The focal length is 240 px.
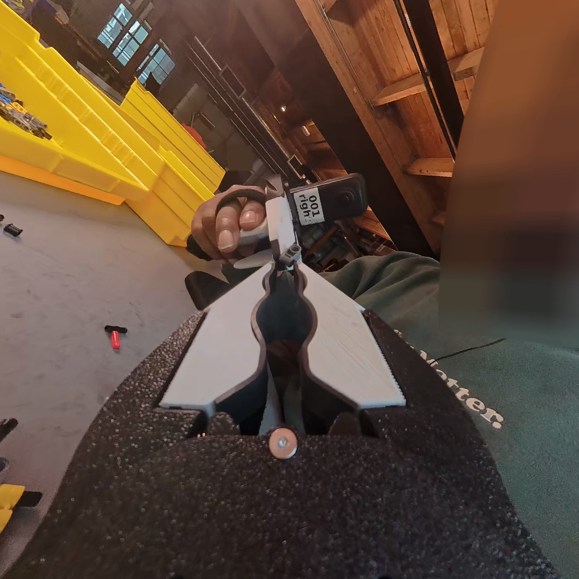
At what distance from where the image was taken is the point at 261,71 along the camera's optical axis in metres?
4.236

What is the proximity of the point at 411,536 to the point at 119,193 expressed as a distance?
17.21 inches

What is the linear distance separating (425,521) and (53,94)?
0.616 m

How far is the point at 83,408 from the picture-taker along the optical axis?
0.141m

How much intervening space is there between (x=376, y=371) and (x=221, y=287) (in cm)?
36.4

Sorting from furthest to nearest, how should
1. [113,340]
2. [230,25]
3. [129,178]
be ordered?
[230,25] > [129,178] > [113,340]

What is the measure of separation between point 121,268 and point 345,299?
0.269 meters

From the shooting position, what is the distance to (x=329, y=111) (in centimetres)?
369.6

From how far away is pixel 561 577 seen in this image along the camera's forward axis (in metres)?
0.139

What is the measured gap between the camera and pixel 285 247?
0.157 metres

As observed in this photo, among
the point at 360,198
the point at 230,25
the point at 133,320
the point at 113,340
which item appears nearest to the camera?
the point at 113,340

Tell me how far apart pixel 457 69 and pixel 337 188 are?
3428 mm

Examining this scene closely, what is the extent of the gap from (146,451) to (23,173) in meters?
0.348

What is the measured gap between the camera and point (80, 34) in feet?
9.954

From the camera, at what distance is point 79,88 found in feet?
1.237

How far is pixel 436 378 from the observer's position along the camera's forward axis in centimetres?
7.0

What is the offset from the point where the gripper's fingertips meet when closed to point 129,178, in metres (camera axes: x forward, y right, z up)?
(0.225, -0.248, 0.158)

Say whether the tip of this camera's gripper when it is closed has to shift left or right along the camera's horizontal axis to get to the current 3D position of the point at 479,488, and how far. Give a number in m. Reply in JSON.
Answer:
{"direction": "right", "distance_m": 0.038}

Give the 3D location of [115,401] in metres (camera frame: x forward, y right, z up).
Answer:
(0.064, -0.046, -0.029)

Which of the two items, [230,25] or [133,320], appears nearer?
[133,320]

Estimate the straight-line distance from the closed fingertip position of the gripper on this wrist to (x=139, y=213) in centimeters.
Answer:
38.3

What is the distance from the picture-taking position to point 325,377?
0.071 metres

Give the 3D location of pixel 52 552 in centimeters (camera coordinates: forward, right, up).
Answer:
(4.1, -4.0, -4.4)

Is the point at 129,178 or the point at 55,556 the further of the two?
the point at 129,178

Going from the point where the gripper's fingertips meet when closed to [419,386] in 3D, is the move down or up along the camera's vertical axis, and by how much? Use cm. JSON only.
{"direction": "down", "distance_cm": 4.2}

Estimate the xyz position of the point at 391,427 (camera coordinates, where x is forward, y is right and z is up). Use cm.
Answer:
(5.9, 2.5, -3.4)

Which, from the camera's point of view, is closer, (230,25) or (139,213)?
(139,213)
